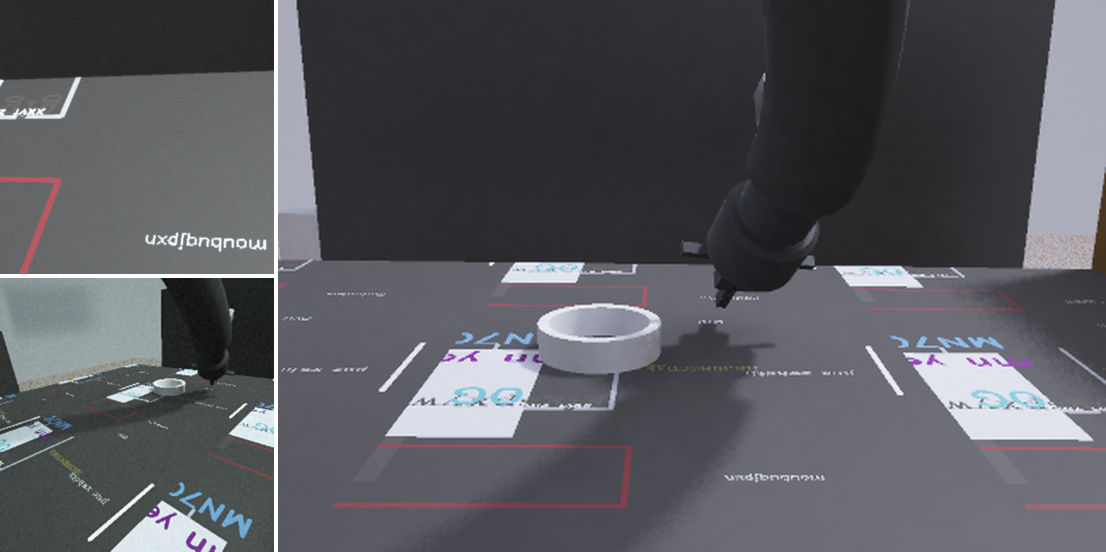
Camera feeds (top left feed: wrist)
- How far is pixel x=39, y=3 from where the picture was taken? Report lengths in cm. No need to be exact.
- Roughly 56cm from the viewpoint.
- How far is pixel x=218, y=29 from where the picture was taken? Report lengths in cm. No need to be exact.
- Roughly 54cm from the viewpoint.
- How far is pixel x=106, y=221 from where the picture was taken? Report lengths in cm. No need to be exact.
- Roughly 23cm from the viewpoint.
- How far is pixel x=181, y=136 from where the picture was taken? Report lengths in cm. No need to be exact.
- Roughly 27cm from the viewpoint.
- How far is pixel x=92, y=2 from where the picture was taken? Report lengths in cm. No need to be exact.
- Roughly 55cm from the viewpoint.
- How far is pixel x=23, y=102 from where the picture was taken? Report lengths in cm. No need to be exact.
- Roughly 32cm from the viewpoint.
